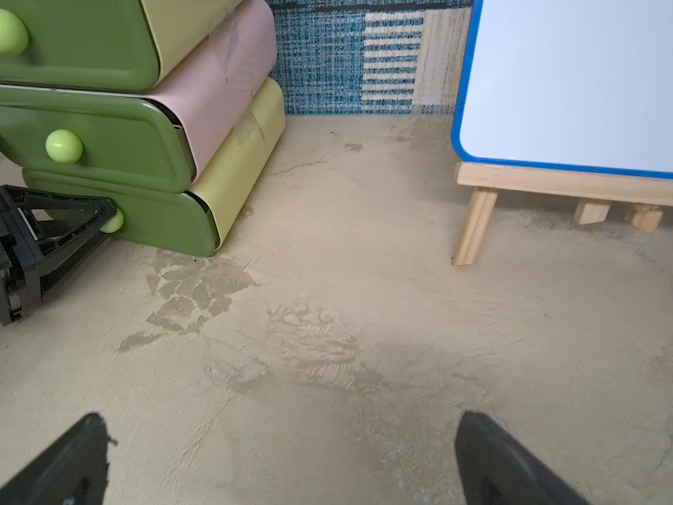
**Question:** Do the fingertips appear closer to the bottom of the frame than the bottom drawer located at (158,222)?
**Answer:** Yes.

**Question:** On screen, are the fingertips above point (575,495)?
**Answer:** Yes.

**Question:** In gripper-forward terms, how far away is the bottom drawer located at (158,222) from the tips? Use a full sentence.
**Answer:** In the pointing direction, the distance still to close between the jaws and the bottom drawer located at (158,222) is 234 mm.

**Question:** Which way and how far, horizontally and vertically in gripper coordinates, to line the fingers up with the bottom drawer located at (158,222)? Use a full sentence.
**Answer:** It's 117 mm to the left and 55 mm down in the gripper's frame.

